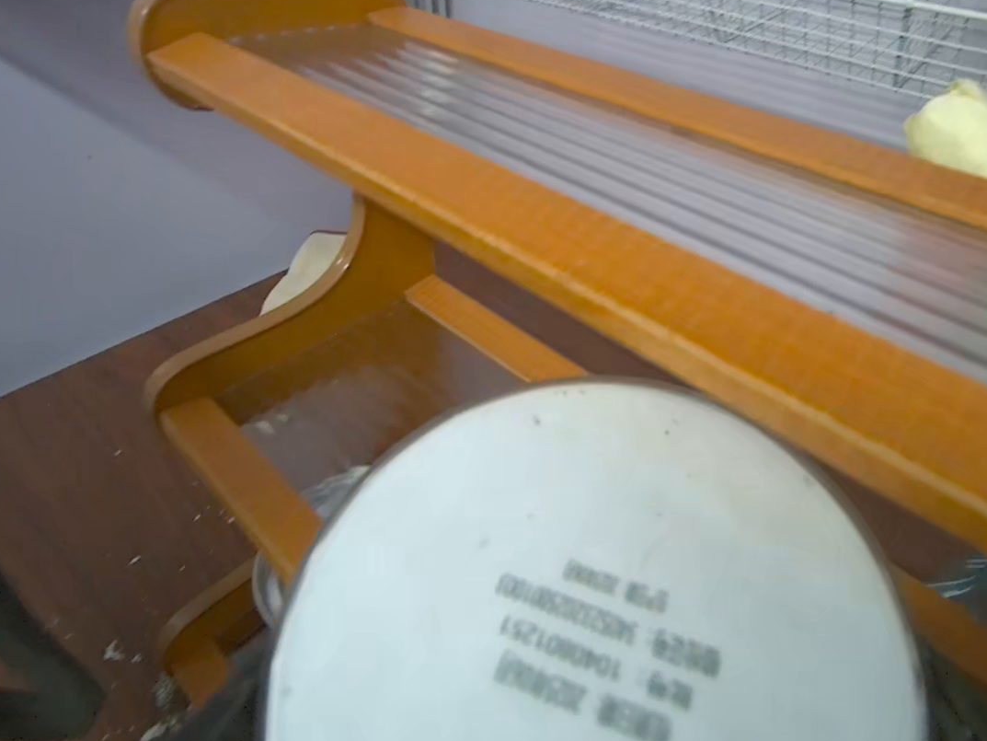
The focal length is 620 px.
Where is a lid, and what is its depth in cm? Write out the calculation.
Pixel: (588, 639)
Opposite edges: (278, 631), (912, 631)
Size in the image = 912 − 278 = 634 px
Actual size ≈ 7.1 cm
Distance from the camera = focal length × actual size / size in the image = 620 × 7.1 / 634 = 6.9 cm
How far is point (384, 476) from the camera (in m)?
0.079
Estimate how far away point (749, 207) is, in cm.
14.8
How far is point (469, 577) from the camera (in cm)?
7.1
